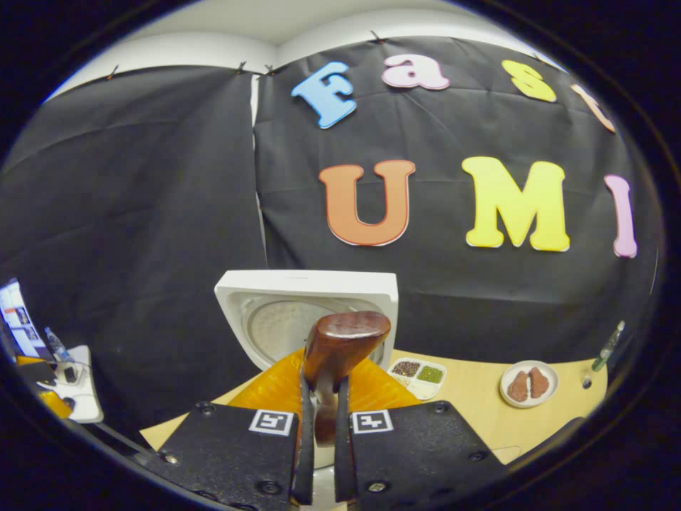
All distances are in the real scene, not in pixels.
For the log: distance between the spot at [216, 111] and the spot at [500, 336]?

My estimate is 143cm.

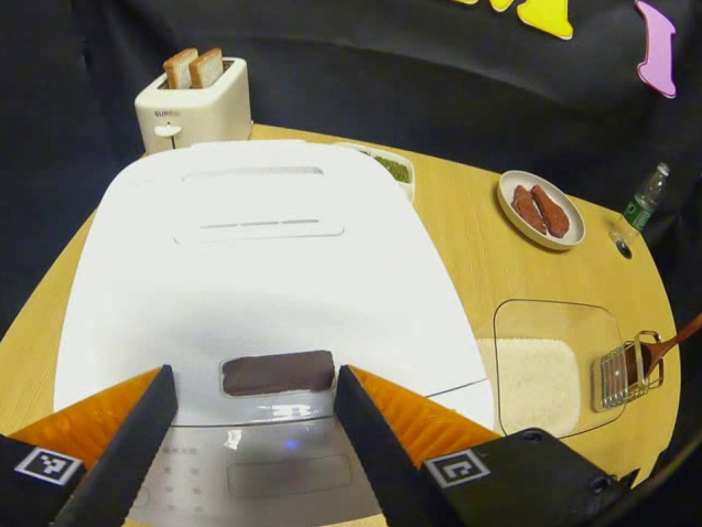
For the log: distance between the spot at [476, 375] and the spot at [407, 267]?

My estimate is 8cm.

